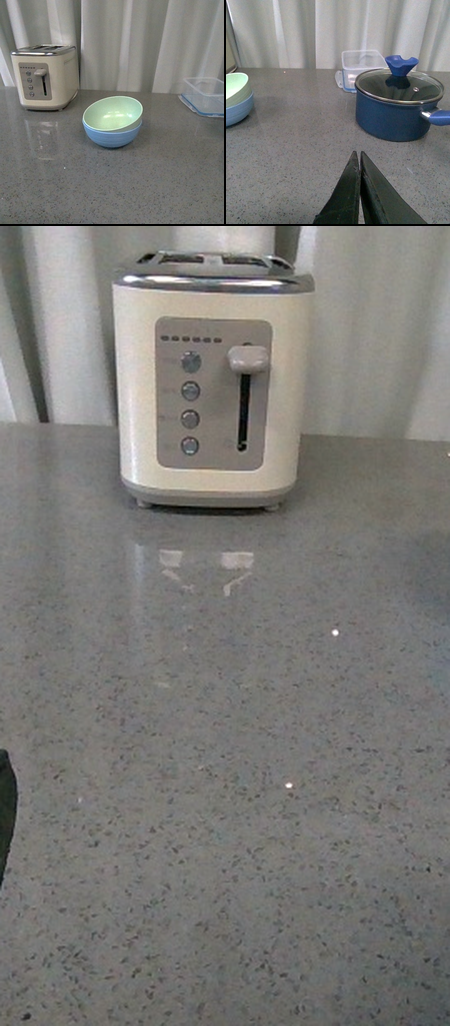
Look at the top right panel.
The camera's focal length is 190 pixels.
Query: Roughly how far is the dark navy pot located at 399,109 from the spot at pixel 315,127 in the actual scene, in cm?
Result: 17.5
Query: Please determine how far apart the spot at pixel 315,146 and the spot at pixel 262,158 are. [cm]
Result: 9.1
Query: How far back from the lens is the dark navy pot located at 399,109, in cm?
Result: 30.5
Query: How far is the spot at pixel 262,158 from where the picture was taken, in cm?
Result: 31.1
